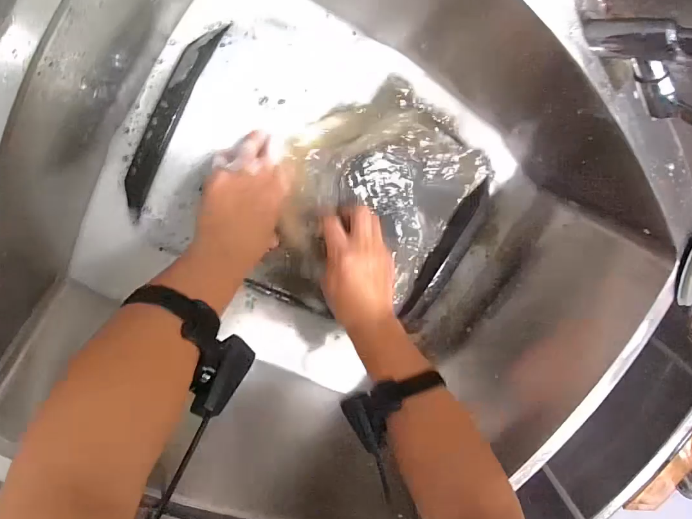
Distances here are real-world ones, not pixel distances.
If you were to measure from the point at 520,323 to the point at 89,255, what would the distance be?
62.1 centimetres

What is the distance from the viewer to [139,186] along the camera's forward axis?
384 mm

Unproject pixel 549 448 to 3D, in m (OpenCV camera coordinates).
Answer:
(0.224, 0.190, 0.346)

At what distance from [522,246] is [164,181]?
0.48m

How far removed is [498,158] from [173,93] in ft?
1.32

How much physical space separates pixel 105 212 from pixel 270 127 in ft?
0.67

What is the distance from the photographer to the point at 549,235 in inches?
21.26

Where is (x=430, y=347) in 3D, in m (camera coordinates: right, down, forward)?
(0.132, 0.133, 0.592)

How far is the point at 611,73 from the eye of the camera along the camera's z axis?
0.659ft

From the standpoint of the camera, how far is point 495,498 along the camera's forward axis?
0.25 m

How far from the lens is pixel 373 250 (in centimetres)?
43.4

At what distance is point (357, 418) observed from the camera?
1.329 ft

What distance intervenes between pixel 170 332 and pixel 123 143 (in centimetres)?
24.4

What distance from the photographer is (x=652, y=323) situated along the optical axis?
315mm

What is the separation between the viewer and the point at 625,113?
21.3 centimetres

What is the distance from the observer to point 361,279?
0.42 m

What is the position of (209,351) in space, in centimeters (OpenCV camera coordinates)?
(-10.1, 6.8, 27.8)
